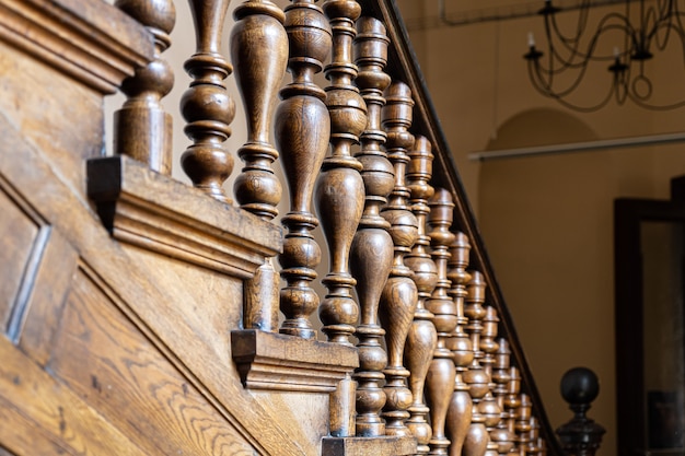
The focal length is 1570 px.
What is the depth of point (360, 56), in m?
2.882
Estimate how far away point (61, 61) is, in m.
1.965
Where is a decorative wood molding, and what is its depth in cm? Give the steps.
Pixel: (177, 218)
Edges: (88, 180), (274, 255)
Apparent size = √((274 - 88)² + (255 - 180)²) = 201 px
Actual size ≈ 27.1 cm
Distance from the camera = focal length × actual size / apparent size = 1570 × 27.1 / 201 = 211.7 cm
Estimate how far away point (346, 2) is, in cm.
270.5
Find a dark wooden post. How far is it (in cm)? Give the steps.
Pixel: (370, 230)
Edges: (370, 436), (373, 20)
Apparent size = √((373 - 370)² + (436 - 20)²) = 416 px
Actual size ≈ 74.0 cm
Distance from the camera = focal length × actual size / apparent size = 1570 × 74.0 / 416 = 279.3 cm
